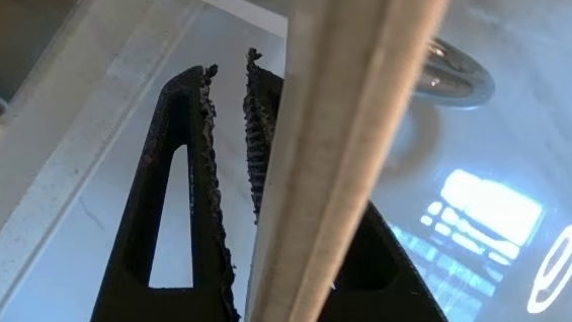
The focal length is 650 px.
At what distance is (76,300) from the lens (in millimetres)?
599

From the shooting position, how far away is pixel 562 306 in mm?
580

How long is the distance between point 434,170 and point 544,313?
0.463 ft

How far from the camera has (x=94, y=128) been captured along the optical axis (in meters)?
0.61

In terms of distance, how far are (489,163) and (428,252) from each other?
3.71 inches

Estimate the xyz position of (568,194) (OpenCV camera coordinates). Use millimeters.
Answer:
(231, 26, 595)

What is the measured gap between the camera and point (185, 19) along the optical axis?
624 mm

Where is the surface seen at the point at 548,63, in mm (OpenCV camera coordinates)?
(226, -88, 614)

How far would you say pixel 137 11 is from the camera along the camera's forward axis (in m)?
0.62

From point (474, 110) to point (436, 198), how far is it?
0.09m

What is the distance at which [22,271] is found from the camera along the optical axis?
0.61 meters

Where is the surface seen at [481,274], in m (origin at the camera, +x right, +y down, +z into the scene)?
(0.158, 0.094, 0.588)

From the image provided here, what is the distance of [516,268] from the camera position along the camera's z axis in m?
0.59

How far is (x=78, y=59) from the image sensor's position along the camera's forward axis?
587 mm

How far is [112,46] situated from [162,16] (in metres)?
0.06

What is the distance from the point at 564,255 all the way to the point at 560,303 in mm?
39

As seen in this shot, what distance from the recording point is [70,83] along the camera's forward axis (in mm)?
592

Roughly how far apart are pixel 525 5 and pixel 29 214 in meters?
0.50
